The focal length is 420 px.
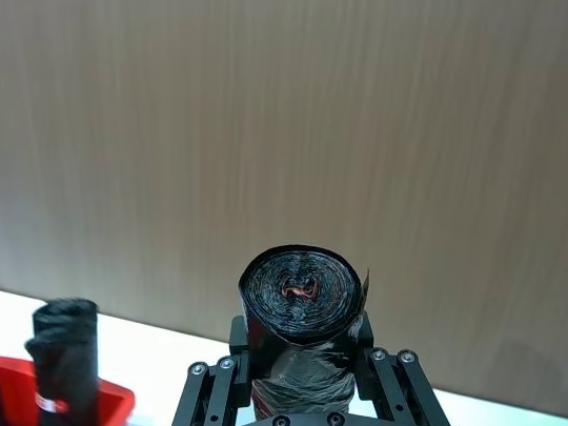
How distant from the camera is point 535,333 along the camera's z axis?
1.444 ft

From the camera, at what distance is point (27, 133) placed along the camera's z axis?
493mm

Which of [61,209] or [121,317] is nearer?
[61,209]

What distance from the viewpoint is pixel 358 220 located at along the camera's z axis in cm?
43.8

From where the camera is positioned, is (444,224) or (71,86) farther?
(71,86)

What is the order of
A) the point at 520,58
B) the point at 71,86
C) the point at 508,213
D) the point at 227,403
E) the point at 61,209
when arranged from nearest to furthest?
the point at 227,403 → the point at 520,58 → the point at 508,213 → the point at 71,86 → the point at 61,209

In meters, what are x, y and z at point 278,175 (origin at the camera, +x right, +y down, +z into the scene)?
(-0.006, -0.040, 0.439)

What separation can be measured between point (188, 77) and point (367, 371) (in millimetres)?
363

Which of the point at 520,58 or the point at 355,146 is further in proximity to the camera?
the point at 355,146

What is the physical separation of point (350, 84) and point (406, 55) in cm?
5.5

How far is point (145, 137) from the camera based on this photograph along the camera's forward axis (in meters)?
0.458

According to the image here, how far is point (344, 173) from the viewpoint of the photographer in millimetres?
421

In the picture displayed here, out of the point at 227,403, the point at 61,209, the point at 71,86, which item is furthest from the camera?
the point at 61,209

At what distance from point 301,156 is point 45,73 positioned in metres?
0.301

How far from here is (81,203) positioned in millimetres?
516

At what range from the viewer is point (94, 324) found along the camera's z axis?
0.336 metres

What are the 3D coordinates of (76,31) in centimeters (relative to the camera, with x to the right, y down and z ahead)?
(-21.8, -19.1, 42.9)

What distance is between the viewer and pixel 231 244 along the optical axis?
0.488 metres

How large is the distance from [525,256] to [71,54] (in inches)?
20.39

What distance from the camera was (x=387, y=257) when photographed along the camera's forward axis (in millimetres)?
447

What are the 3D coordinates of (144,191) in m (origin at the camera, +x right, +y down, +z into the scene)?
(-0.163, -0.025, 0.487)

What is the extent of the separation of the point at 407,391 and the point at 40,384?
312 mm

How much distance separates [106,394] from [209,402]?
0.997ft
